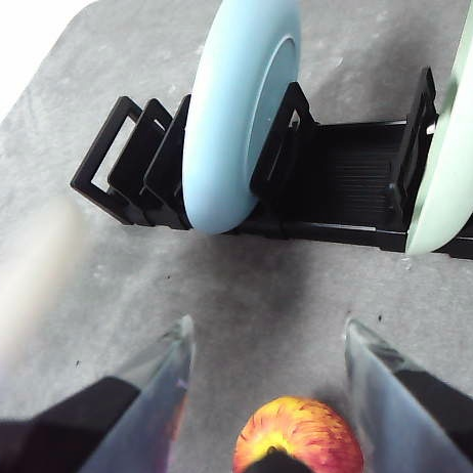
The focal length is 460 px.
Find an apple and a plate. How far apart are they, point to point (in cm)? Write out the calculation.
Apple: at (299, 427), depth ≈ 25.7 cm
Plate: at (252, 51), depth ≈ 27.4 cm
Difference in the image plane ≈ 21.8 cm
Depth difference = 27.4 − 25.7 = 1.7 cm
Total distance = √(difference in the image plane² + depth difference²) = √(21.8² + 1.7²) = 21.9 cm
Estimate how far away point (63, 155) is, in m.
0.664
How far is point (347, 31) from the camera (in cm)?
50.1
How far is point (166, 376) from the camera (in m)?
0.104
